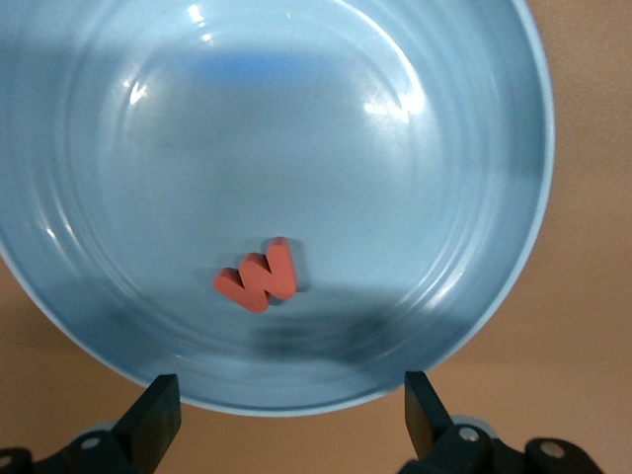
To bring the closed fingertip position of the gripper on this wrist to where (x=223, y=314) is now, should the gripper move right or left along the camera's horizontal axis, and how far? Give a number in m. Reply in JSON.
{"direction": "left", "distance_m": 0.031}

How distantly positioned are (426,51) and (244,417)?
18.9 cm

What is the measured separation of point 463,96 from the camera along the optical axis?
134 millimetres

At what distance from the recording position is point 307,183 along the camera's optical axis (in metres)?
0.150

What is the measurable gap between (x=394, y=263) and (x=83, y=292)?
129 mm

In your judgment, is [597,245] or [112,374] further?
[112,374]

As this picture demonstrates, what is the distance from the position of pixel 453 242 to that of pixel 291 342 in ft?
0.271

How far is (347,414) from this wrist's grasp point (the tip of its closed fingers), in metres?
0.053

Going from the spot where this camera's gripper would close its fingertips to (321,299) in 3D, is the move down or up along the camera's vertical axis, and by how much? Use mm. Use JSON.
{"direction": "up", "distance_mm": 33}

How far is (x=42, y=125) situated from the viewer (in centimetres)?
13.7

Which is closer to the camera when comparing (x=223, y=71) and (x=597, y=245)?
(x=223, y=71)

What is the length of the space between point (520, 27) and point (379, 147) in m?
0.057

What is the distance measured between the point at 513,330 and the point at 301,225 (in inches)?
4.37

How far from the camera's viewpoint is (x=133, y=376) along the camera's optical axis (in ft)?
0.522

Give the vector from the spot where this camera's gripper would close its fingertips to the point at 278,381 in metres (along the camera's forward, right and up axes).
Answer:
(0.008, -0.007, -0.005)

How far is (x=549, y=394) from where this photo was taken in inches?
7.48

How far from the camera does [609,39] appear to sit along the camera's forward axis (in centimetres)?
13.3

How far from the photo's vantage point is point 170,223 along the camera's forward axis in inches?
6.18

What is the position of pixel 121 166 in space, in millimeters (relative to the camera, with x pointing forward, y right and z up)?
(149, -77, 28)

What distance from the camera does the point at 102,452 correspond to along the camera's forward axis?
0.099 metres

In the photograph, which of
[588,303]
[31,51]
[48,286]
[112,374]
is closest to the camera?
[31,51]

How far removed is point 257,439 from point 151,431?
9.6cm

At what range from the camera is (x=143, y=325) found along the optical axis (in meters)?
0.167

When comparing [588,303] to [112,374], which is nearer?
[588,303]

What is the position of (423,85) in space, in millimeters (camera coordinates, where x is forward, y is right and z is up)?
(136, 37, 55)

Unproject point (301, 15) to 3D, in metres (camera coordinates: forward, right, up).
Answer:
(0.129, -0.006, 0.076)

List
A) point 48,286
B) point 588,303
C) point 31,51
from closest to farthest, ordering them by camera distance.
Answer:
point 31,51
point 48,286
point 588,303
